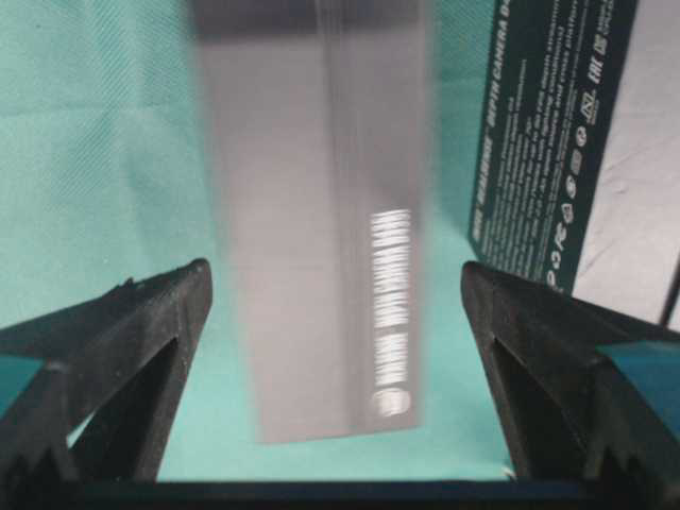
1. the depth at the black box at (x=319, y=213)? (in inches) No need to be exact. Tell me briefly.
In camera coordinates, the black box at (x=319, y=213) has a depth of 7 in.
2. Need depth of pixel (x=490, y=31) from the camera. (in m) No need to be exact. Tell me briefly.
Along the camera's viewing axis, pixel (x=490, y=31) is 0.24 m out.
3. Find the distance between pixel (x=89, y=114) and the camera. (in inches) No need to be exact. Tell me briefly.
From the lens, pixel (x=89, y=114) is about 9 in away.
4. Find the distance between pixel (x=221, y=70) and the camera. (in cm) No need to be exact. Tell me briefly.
Seen from the camera, pixel (x=221, y=70) lies at a depth of 14 cm.
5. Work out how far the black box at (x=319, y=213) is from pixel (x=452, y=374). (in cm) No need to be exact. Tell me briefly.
The direct distance between the black box at (x=319, y=213) and pixel (x=452, y=374) works out to 19 cm.
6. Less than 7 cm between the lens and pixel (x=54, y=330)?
No.
